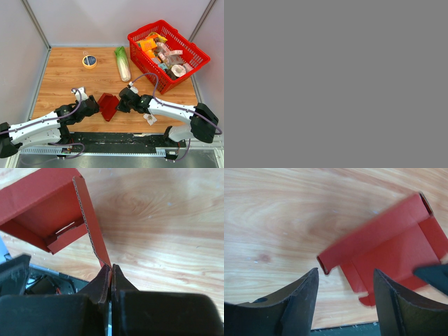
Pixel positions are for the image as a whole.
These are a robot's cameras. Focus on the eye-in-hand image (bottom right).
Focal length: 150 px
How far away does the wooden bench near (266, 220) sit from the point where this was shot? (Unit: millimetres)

216

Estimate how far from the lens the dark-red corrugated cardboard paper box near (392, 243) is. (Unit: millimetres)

208

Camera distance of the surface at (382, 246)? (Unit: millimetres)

213

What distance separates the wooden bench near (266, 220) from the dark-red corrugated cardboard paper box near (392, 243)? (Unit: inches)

7.0

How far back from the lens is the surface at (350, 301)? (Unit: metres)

0.273

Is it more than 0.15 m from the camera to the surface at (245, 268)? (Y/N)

Y

